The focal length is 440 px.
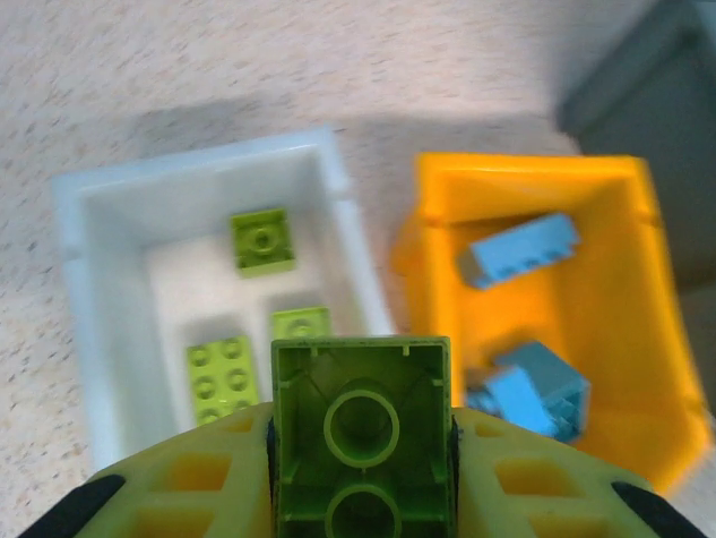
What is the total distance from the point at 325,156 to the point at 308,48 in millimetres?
151

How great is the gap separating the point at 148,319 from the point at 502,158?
19.7 cm

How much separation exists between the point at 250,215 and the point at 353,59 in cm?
14.7

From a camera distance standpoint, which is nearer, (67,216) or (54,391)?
(67,216)

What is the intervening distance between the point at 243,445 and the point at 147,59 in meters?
0.296

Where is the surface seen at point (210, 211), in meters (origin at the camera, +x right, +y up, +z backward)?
(-0.076, 0.030, -0.227)

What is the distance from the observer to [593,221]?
24.5 centimetres

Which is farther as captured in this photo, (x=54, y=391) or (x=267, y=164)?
(x=54, y=391)

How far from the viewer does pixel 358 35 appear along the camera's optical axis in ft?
1.028

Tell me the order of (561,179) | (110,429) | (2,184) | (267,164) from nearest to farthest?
(110,429)
(267,164)
(561,179)
(2,184)

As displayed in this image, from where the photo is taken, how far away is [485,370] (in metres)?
0.232

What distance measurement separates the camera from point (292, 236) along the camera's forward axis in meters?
0.264

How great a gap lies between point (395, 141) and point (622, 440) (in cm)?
21.9

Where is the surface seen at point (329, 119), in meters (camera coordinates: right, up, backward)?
(-0.019, 0.099, -0.292)

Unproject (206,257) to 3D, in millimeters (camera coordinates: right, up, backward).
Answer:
(-88, 7, -255)

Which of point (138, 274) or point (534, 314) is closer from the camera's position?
point (138, 274)

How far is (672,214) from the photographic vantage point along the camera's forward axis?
24.2 cm

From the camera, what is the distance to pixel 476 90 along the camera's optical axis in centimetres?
31.5

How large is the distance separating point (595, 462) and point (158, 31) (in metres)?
0.340

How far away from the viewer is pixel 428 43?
0.320m

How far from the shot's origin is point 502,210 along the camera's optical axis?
0.252m

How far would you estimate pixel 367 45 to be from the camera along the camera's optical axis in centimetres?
31.2

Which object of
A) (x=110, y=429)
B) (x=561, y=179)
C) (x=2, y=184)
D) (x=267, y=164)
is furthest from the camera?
(x=2, y=184)
